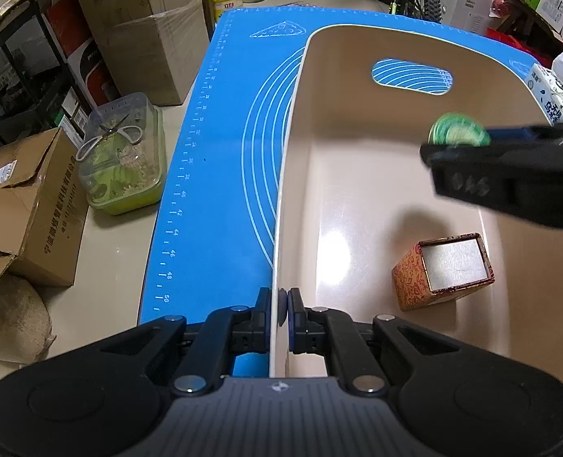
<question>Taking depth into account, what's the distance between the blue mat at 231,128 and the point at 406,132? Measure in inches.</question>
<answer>about 7.3 inches</answer>
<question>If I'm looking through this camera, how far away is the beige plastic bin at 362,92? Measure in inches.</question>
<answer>about 10.2 inches</answer>
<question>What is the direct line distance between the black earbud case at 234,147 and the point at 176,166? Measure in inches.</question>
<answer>not in this picture</answer>
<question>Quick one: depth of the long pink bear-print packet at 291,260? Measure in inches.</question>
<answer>long pink bear-print packet not found</answer>
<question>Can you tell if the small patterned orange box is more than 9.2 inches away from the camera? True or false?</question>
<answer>false</answer>
